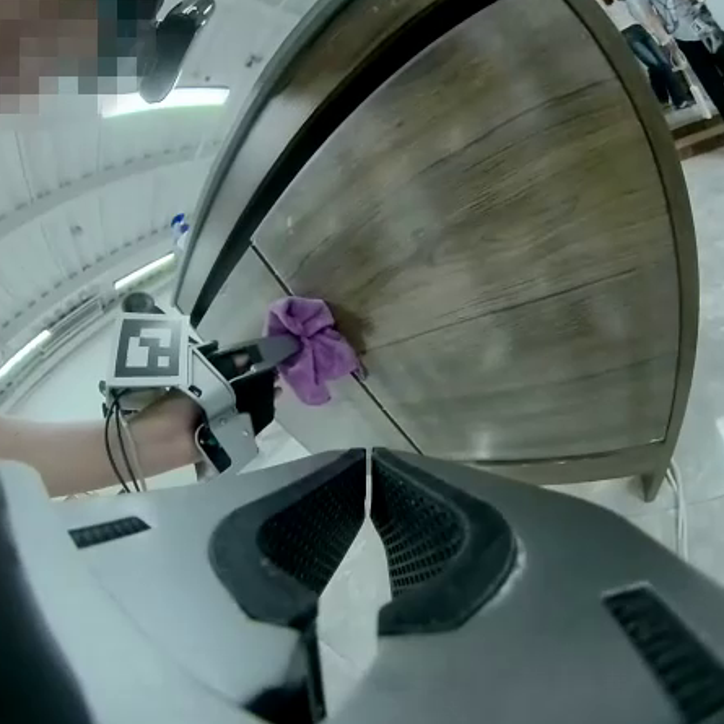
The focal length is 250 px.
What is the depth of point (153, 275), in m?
3.669
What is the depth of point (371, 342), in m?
0.282
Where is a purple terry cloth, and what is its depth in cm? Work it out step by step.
Location: (324, 357)
Edge pixels: (279, 299), (327, 380)
Apparent size = √((327 − 279)² + (380 − 299)²) = 94 px
Actual size ≈ 11.2 cm
Depth = focal length × actual size / apparent size = 250 × 11.2 / 94 = 29.8 cm
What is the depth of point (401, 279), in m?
0.218
